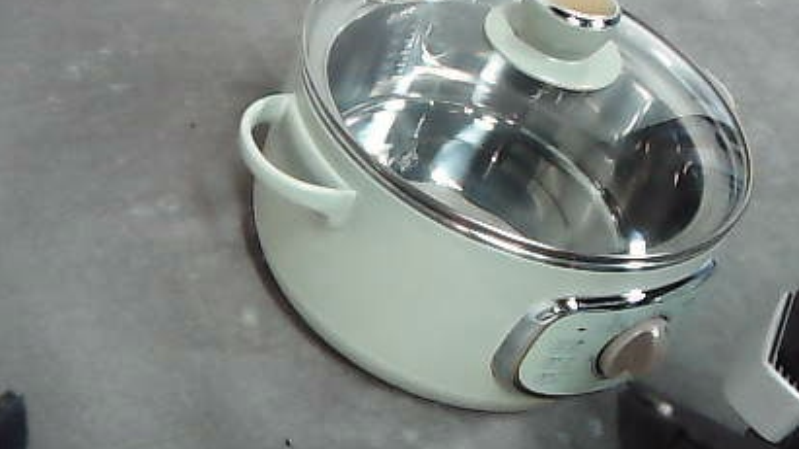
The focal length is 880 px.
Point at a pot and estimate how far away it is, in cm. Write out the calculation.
Position in the image: (426, 284)
Edge pixels: (299, 65), (686, 301)
Size in the image = √((686 - 299)² + (301 - 65)²) = 453 px
Physical size ≈ 21.1 cm
Distance from the camera = focal length · physical size / size in the image = 880 · 21.1 / 453 = 41.0 cm
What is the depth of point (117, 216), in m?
0.511
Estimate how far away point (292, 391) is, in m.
0.461
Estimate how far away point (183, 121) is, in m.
0.580
